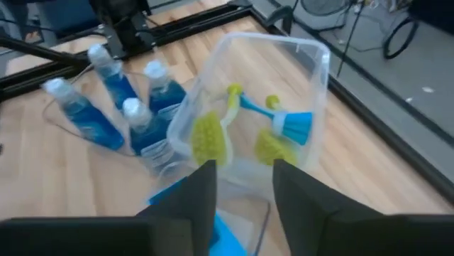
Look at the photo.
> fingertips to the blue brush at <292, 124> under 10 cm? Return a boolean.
False
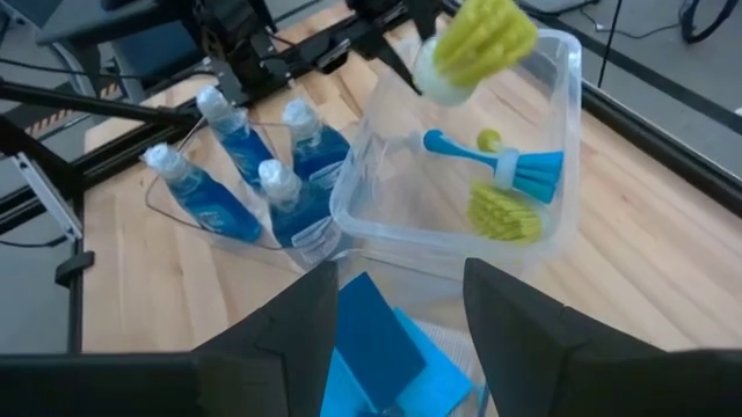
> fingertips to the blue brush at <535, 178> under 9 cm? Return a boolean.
False
